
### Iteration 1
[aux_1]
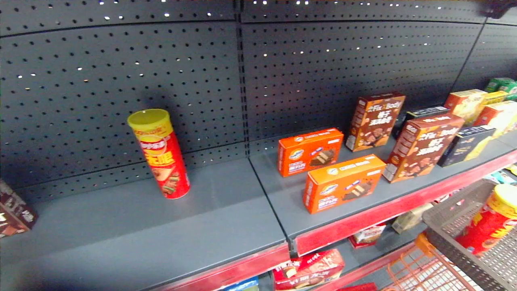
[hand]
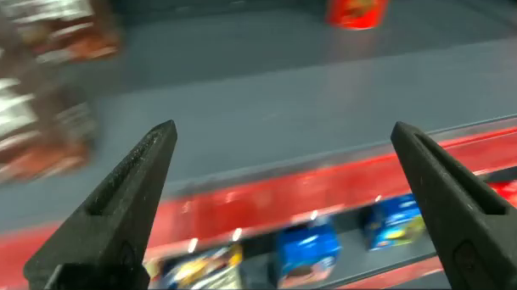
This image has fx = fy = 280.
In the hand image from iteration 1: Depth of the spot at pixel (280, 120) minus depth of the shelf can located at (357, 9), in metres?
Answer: -0.095 m
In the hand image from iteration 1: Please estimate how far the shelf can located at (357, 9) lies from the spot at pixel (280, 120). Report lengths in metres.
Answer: 0.202 m

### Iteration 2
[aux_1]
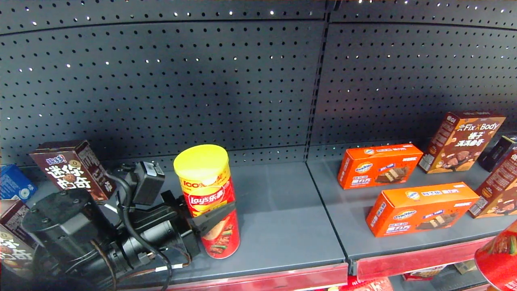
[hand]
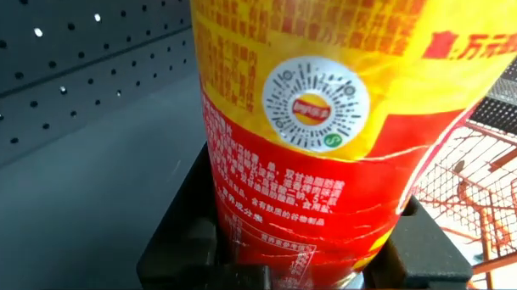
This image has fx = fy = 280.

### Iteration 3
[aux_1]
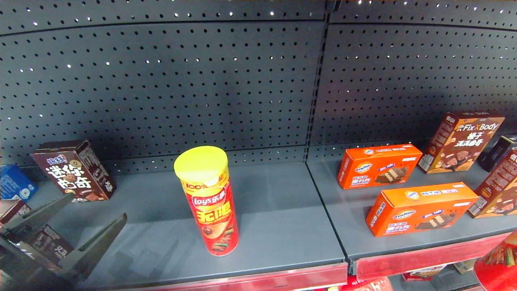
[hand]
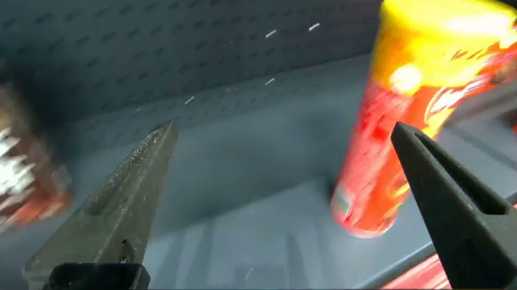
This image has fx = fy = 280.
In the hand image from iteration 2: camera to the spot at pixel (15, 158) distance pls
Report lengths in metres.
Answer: 0.235 m
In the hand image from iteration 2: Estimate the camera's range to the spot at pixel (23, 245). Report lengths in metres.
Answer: 0.185 m
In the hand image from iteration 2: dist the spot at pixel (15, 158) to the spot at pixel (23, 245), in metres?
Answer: 0.089 m
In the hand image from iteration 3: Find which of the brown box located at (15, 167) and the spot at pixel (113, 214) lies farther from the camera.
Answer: the brown box located at (15, 167)
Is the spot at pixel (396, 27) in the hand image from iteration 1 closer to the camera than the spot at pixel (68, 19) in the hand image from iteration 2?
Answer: no
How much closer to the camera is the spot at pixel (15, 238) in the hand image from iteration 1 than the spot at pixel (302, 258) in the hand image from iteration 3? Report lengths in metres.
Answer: 0.073 m
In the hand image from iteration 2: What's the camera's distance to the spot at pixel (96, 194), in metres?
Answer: 0.219 m
